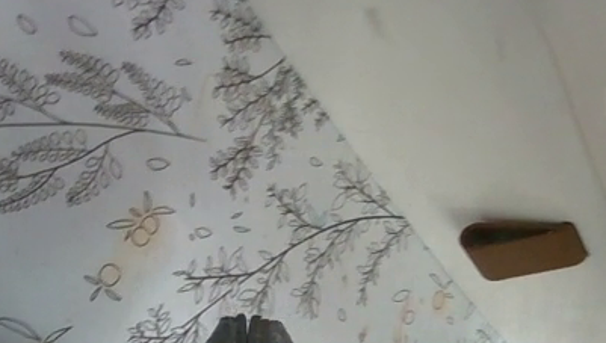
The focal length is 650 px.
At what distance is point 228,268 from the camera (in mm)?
183

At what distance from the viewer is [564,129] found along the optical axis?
0.17 metres

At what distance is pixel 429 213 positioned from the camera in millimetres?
238

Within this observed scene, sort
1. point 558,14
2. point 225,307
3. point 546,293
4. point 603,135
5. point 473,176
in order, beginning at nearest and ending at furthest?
1. point 558,14
2. point 603,135
3. point 225,307
4. point 473,176
5. point 546,293

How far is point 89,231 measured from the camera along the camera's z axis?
0.493 ft

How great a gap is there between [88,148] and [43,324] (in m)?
0.04

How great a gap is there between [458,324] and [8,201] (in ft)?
0.68

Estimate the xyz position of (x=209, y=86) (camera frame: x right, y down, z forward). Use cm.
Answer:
(-2.5, -2.2, 17.8)

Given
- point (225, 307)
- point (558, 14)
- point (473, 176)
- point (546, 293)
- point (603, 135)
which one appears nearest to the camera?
point (558, 14)

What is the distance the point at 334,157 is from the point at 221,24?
61 millimetres

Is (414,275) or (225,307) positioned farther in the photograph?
(414,275)

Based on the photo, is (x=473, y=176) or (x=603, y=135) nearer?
(x=603, y=135)

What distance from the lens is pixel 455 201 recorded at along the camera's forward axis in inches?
8.76

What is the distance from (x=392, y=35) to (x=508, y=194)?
0.221ft

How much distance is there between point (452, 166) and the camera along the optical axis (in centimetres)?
20.6

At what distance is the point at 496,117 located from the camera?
6.92 inches

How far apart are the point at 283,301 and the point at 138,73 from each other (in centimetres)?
8.3

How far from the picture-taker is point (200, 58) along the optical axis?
0.575ft

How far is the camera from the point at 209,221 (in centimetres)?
17.8

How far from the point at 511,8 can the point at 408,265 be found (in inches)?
5.13

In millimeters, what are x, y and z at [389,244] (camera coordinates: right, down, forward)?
(32, 27, 243)

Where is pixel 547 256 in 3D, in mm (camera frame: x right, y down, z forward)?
(79, 28, 212)

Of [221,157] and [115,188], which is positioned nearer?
[115,188]
